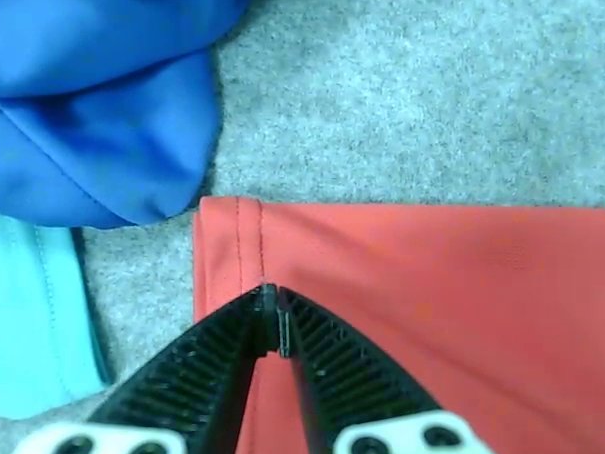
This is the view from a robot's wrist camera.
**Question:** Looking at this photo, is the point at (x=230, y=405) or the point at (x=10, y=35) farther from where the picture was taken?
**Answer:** point at (x=10, y=35)

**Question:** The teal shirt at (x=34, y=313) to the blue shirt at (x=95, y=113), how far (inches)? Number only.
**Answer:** 2.6

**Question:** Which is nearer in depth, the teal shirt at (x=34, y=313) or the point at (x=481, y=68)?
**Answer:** teal shirt at (x=34, y=313)

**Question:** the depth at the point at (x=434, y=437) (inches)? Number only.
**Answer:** 3.0

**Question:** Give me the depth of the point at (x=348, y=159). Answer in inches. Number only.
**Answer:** 6.2

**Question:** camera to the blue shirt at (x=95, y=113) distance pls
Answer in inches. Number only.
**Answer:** 5.8

